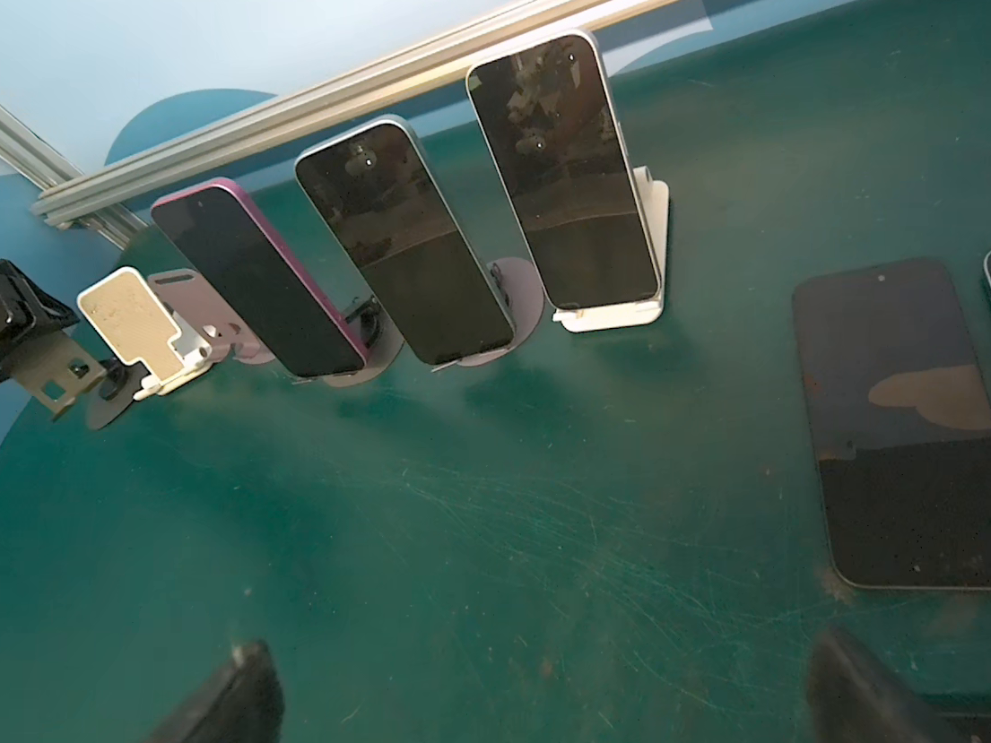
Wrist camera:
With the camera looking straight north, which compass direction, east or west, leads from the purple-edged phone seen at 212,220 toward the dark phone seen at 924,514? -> east
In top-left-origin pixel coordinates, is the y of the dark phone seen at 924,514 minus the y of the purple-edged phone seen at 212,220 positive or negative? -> positive
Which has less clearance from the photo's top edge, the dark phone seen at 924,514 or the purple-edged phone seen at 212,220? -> the purple-edged phone
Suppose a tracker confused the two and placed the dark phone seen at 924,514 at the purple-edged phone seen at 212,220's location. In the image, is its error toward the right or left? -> left
